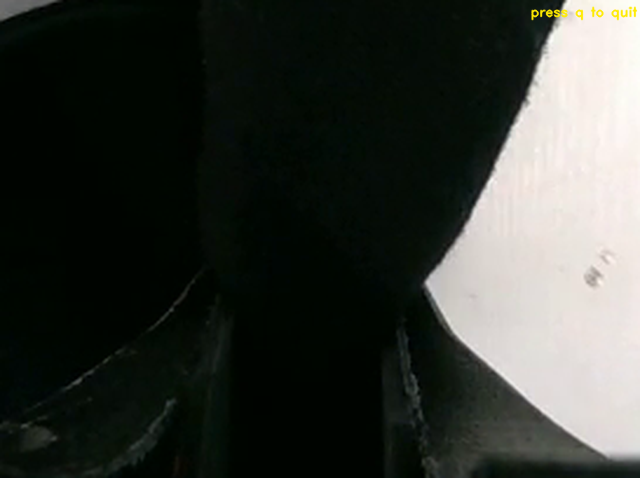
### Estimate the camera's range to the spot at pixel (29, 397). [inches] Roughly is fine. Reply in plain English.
Looks like 6 in.

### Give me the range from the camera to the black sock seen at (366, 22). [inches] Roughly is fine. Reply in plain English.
It's about 4 in away.

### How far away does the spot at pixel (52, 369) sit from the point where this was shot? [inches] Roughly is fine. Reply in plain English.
That's 6 in.

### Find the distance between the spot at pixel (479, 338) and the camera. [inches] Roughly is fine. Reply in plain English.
That's 7 in.

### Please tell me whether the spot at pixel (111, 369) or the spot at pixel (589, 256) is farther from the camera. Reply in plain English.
The spot at pixel (589, 256) is farther.

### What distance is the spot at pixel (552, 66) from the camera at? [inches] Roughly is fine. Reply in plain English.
Somewhere near 7 in.

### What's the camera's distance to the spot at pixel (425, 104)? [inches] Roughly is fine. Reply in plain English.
Depth: 4 in.

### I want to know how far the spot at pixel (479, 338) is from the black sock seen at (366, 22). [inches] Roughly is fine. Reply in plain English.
About 4 in, straight-line.

